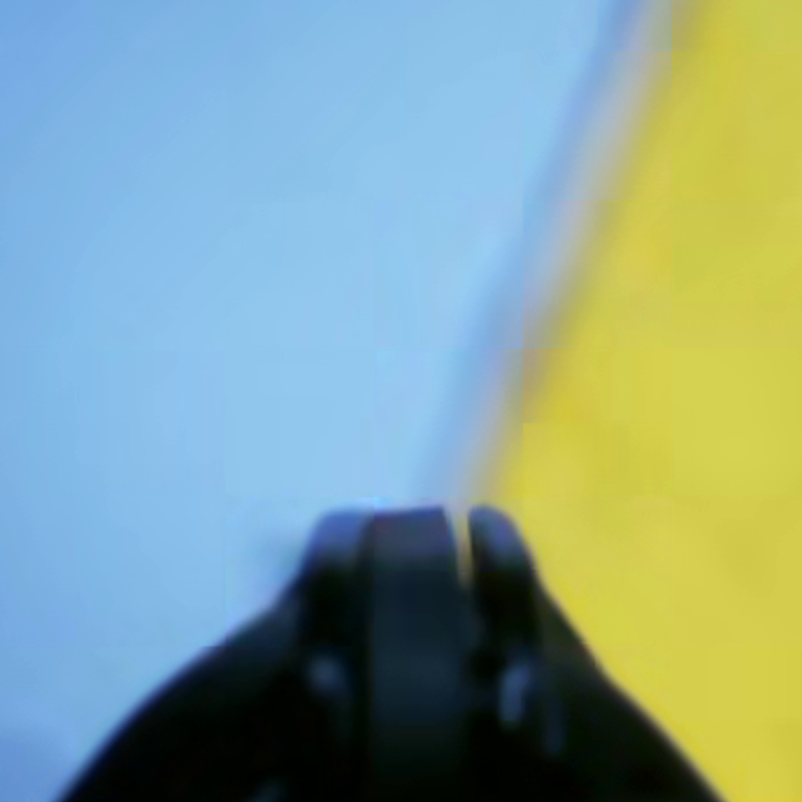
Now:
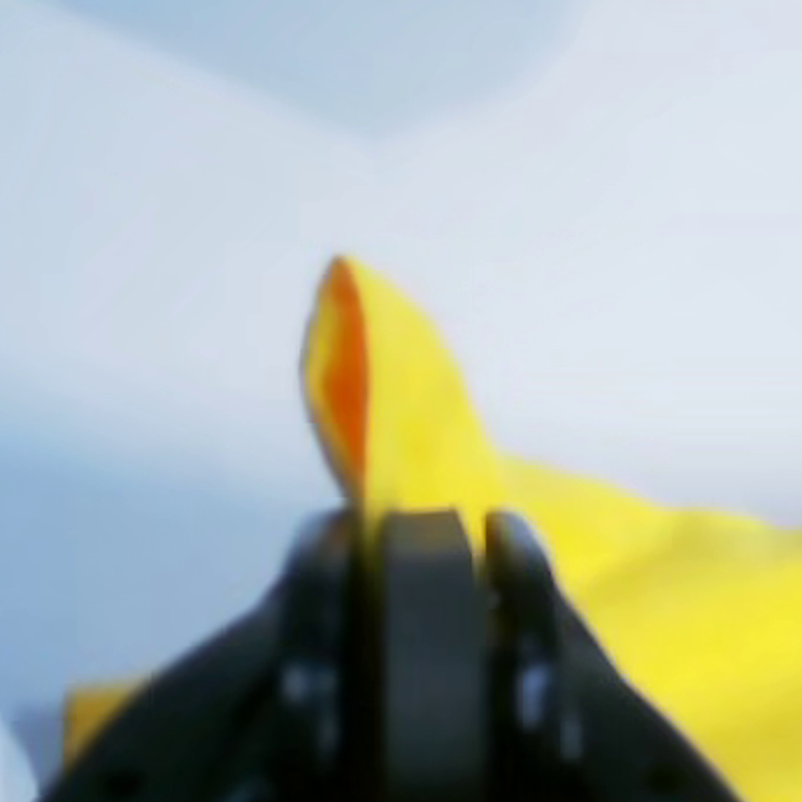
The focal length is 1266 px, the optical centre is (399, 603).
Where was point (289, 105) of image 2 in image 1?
out of view
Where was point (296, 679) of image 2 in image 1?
on the gripper
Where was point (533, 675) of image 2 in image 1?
on the gripper
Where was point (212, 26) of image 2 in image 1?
out of view
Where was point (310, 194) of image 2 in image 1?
out of view
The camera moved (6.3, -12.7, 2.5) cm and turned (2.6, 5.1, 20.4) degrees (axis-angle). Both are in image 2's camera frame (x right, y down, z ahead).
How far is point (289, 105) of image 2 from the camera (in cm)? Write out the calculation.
In image 1: out of view, so can't triangulate
Depth ≈ 26.0 cm
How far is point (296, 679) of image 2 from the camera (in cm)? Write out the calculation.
In image 1: it moves with the camera, so can't triangulate
Depth ≈ 9.3 cm
